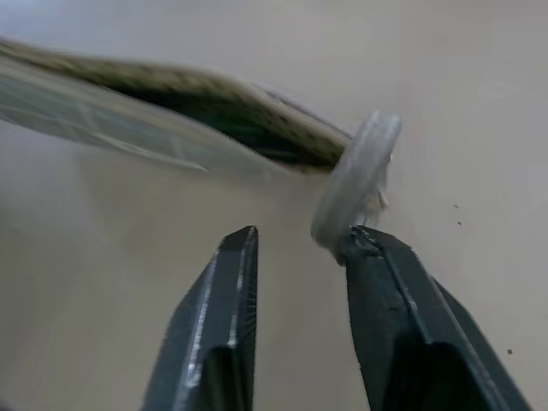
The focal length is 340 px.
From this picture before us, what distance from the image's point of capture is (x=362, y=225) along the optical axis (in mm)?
94

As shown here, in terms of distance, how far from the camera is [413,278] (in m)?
0.067

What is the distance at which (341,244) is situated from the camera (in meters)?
0.089

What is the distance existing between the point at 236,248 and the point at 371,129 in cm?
5.6

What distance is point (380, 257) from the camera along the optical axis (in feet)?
0.246

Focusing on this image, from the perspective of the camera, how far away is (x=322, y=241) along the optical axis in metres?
0.093

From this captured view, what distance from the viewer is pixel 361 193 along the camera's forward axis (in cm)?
9.5

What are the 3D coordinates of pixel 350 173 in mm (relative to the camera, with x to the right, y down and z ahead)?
(23, -9, 95)

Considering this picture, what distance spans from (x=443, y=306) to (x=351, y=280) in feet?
0.078

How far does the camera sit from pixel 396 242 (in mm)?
80

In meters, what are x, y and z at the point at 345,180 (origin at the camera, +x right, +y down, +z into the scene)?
(0.021, -0.007, 0.095)

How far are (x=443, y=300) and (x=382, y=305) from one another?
12mm

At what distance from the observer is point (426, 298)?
0.063m

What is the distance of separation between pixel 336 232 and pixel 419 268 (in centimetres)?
2.6

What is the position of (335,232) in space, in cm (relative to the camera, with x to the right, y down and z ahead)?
(1.8, 0.7, 9.2)

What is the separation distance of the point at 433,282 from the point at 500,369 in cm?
1.8

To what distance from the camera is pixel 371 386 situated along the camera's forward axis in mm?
70
